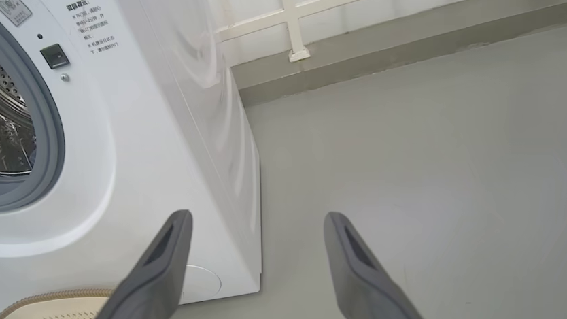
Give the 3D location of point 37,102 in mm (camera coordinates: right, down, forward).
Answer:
(-266, -62, 334)

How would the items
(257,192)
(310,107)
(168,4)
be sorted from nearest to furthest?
(168,4)
(257,192)
(310,107)

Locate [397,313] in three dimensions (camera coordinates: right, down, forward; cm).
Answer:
(2.3, 3.2, 7.1)

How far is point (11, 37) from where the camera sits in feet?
0.974

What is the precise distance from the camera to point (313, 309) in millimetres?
520

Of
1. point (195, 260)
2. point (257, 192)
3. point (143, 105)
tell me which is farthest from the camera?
point (257, 192)

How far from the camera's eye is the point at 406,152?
0.759 m

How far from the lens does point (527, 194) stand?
59.7 centimetres

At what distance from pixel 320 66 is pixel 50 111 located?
85.1 cm

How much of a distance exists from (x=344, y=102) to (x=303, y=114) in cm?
12.1

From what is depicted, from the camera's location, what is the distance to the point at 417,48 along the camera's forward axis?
1076 millimetres

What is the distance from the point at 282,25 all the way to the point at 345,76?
0.909 feet

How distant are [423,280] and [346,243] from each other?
0.494 m

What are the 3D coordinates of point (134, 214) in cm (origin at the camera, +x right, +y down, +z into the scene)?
(-19.3, 7.1, 41.5)

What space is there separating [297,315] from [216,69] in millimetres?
422

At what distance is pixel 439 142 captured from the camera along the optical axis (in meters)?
0.759

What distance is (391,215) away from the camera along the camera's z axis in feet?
2.072

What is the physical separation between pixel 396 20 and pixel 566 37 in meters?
0.479

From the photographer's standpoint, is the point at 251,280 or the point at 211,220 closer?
the point at 211,220

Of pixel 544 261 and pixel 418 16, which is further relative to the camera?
pixel 418 16

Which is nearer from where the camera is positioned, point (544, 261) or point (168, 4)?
point (168, 4)

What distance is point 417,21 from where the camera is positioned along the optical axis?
115.5 centimetres

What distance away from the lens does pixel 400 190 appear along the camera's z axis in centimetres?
67.7
